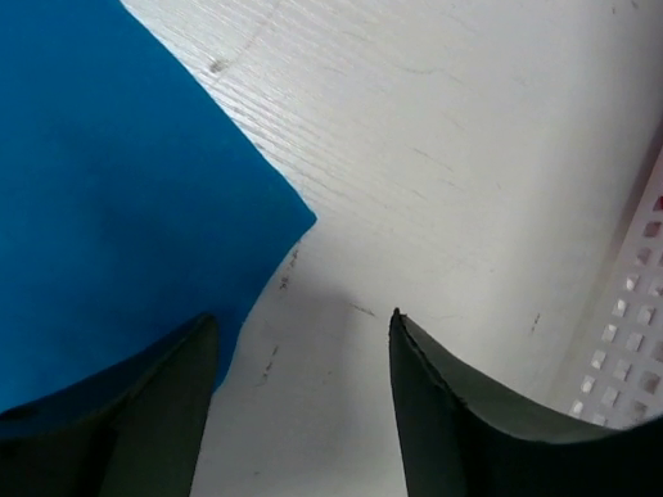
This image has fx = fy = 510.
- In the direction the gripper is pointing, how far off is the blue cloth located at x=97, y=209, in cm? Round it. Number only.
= 3
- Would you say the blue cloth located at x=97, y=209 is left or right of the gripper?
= left
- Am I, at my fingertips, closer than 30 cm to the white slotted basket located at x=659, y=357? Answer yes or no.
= yes
